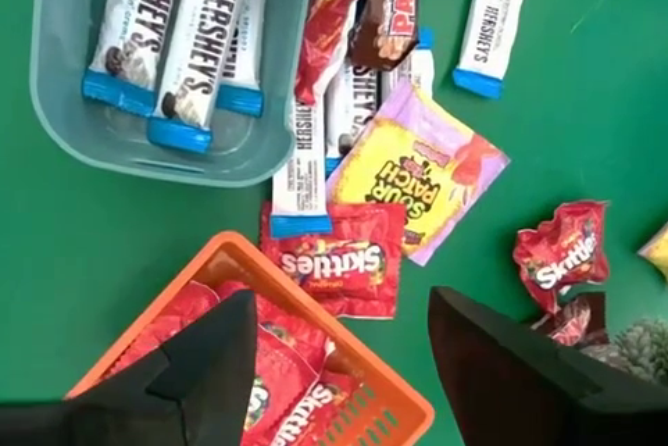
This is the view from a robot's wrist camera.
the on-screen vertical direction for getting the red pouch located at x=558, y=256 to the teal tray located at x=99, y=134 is up
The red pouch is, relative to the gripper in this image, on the right.
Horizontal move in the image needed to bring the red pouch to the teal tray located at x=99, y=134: left.
